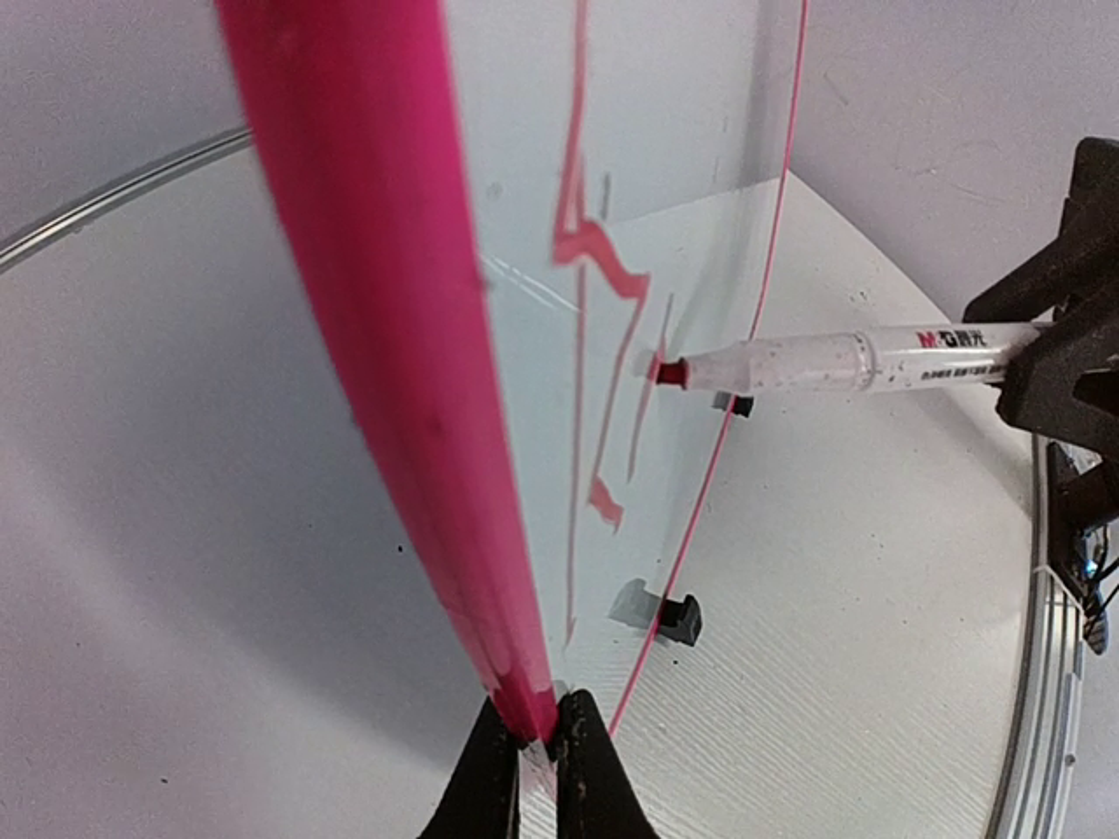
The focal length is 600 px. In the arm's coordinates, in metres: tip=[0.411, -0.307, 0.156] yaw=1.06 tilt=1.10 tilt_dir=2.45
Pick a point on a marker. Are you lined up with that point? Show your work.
Marker: at (957, 353)
Spot straight below the gripper: (420, 744)
Offset right in the picture: about 0.048 m
Offset up in the picture: about 0.042 m
Picture right, in the arm's axes = (cos(yaw), sin(yaw)) = (cos(1.06), sin(1.06)) = (0.489, 0.872)
Picture up, in the arm's axes = (-sin(yaw), cos(yaw)) = (-0.872, 0.489)
Move = offset right * picture right + offset up * picture up = 0.048 * (0.489, 0.872) + 0.042 * (-0.872, 0.489) = (-0.013, 0.062) m
New position = tip + move = (0.411, -0.307) + (-0.013, 0.062) = (0.398, -0.245) m
Length of the move = sqrt((-0.013)^2 + 0.062^2) = 0.063 m
Lined up (within 0.02 m)? 0.063 >= 0.02, so no
